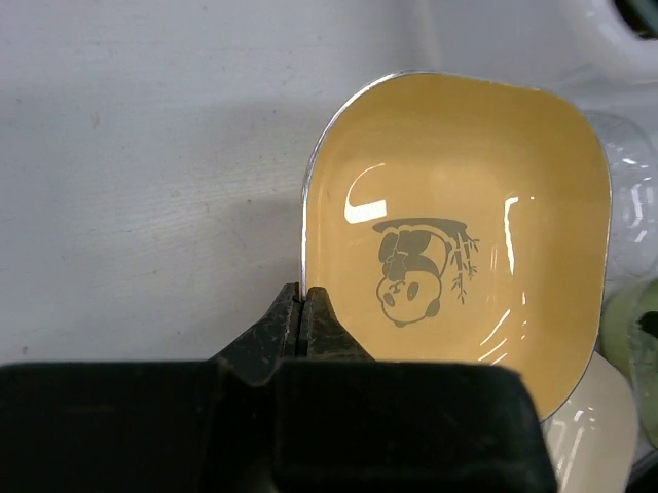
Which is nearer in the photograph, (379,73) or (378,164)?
(378,164)

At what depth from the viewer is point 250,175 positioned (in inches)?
9.32

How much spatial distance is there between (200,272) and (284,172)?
0.078 meters

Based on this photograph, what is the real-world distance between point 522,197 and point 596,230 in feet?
0.112

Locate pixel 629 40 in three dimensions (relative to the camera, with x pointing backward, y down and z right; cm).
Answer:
(-17.8, -9.4, 13.8)

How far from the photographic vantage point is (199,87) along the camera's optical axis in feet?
0.750

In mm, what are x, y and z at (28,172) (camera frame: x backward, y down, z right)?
(-194, -38, -142)

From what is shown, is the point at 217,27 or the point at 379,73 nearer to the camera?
the point at 217,27

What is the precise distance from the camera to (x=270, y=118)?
0.800 feet

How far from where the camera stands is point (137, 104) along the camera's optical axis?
0.215 meters

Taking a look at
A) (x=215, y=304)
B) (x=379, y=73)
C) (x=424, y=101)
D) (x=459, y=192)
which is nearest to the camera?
(x=424, y=101)

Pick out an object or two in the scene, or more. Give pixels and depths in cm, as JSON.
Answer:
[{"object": "yellow plate", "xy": [453, 227], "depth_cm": 18.6}]

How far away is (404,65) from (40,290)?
0.262m

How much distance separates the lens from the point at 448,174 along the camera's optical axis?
0.600ft

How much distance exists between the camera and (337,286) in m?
0.169

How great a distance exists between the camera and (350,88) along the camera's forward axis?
10.48 inches

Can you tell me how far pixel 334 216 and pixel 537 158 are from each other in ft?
0.325

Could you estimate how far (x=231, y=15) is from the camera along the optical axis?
23.8cm
